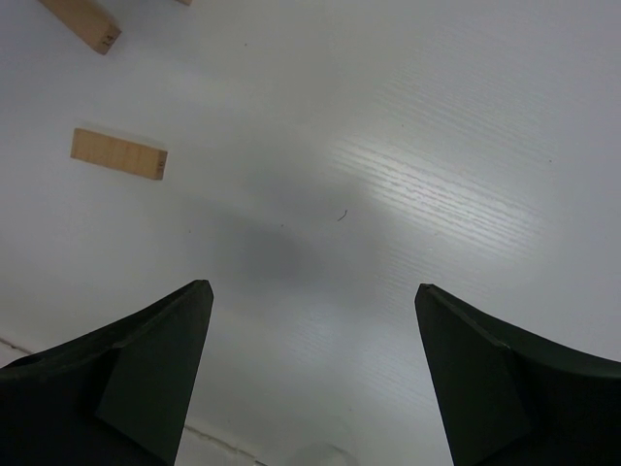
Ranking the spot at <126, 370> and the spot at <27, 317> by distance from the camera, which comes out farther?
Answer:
the spot at <27, 317>
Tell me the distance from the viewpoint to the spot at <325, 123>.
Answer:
Around 30.0cm.
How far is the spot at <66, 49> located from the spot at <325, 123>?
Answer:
Best guess: 22.4cm.
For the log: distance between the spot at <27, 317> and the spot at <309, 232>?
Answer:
About 27.5cm apart.
